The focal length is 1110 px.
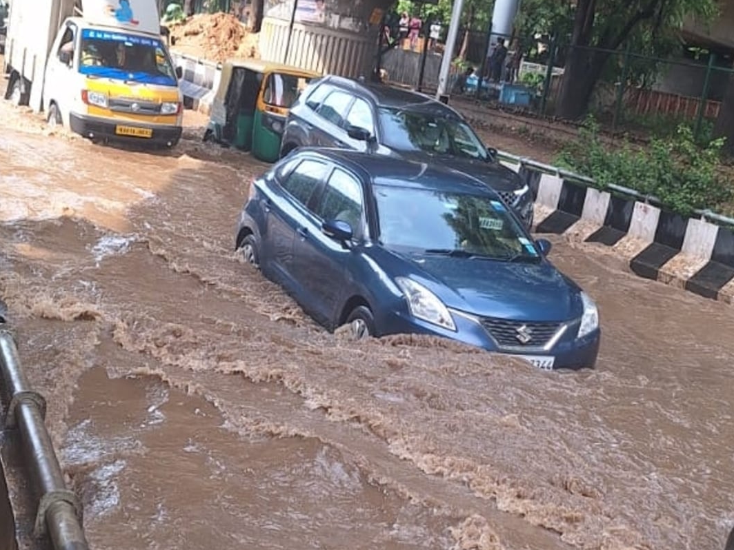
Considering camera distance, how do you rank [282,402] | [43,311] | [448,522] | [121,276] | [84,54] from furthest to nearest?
[84,54]
[121,276]
[43,311]
[282,402]
[448,522]

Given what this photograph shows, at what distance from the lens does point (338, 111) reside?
1445 centimetres

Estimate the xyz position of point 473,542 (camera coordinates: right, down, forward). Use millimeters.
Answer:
(515, 1295, 5387)

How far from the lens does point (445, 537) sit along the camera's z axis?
544 cm

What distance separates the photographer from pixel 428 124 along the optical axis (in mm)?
13771

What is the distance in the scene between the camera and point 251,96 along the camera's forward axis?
18.1 metres

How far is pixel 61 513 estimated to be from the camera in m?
3.86

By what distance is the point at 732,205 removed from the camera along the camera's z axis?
55.5 ft

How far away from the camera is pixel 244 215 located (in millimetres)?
10533

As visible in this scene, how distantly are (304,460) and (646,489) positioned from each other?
196 centimetres

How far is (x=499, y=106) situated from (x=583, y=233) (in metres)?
12.1

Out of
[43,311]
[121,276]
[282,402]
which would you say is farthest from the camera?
[121,276]

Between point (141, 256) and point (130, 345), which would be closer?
point (130, 345)

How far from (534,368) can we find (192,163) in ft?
33.1

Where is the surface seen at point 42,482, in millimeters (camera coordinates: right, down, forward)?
(-1216, 779, 4180)

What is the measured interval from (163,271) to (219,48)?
2220 cm

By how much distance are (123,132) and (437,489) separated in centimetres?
1193

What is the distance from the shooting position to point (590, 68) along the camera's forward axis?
76.0 feet

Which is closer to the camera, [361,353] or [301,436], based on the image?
[301,436]

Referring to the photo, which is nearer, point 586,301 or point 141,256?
point 586,301

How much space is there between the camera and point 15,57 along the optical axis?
807 inches

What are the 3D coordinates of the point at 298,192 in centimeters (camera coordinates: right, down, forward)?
(-60, -72, 973)

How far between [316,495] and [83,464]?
122cm
